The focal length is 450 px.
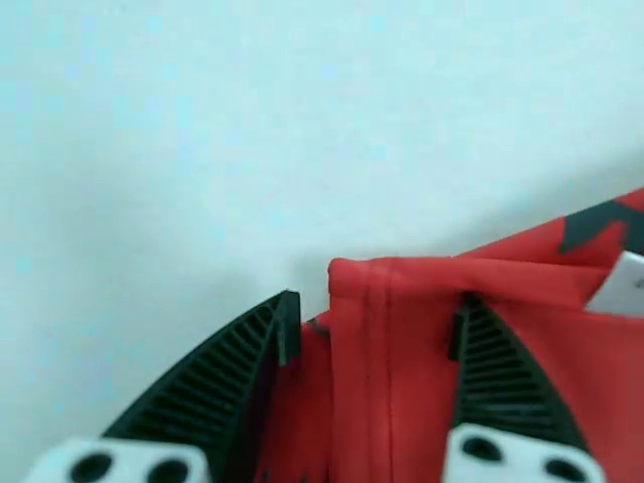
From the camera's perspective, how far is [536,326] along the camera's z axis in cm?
12.9

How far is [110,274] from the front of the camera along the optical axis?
0.584 ft

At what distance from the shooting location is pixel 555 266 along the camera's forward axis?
0.409 ft

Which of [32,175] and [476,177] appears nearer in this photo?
[476,177]

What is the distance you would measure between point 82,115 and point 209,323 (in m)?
0.094

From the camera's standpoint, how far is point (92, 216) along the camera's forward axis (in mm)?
178

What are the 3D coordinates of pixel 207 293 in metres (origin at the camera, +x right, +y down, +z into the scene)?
(-0.042, 0.019, 0.169)

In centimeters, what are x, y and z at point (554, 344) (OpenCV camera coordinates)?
(6.5, 2.9, 12.8)

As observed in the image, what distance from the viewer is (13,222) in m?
0.187

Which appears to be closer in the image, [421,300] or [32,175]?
[421,300]

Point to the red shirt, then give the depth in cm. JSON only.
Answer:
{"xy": [403, 303], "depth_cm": 13.3}

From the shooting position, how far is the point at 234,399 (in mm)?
92

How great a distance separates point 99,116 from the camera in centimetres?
17.3

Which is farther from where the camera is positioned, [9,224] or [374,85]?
[9,224]

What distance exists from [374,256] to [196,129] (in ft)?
0.258

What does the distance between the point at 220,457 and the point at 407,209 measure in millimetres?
98

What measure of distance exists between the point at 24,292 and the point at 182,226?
78 mm

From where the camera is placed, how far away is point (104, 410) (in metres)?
0.184
